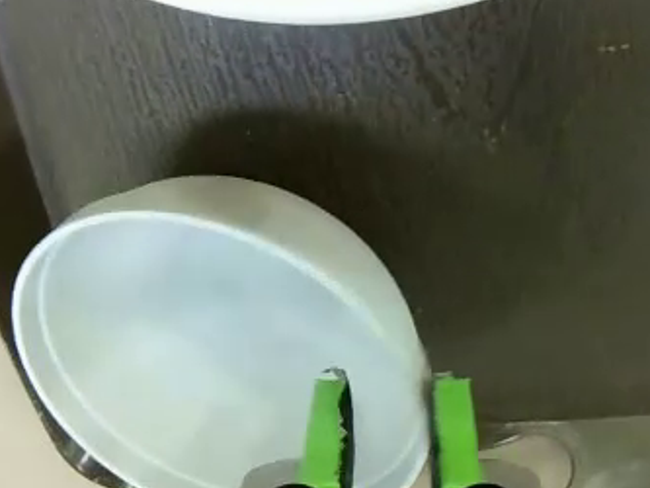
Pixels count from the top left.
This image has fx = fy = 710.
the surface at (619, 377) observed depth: 221 mm
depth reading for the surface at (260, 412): 192 mm
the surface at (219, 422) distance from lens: 196 mm
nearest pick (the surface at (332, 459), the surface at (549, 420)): the surface at (332, 459)
